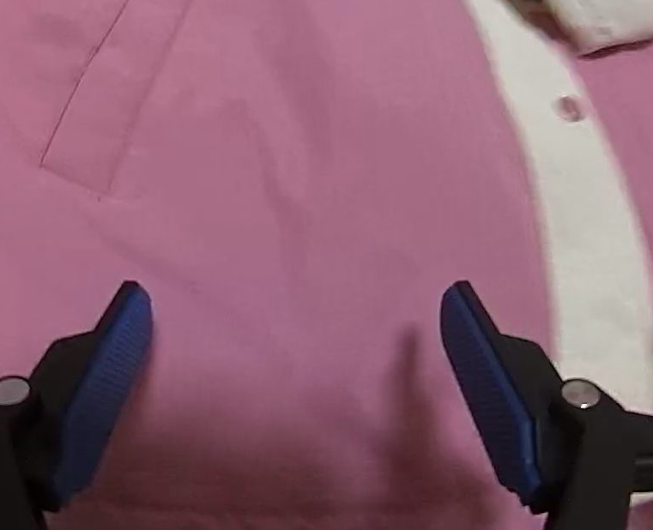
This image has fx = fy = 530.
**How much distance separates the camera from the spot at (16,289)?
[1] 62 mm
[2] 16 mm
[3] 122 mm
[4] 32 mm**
[3]

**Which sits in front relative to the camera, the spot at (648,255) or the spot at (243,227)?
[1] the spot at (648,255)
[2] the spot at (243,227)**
[2]

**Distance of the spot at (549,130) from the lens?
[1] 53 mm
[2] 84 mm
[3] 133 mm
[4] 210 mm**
[4]

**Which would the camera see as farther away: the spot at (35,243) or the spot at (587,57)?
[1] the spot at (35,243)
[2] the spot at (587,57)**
[2]

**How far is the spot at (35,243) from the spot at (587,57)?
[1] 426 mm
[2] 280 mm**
[2]

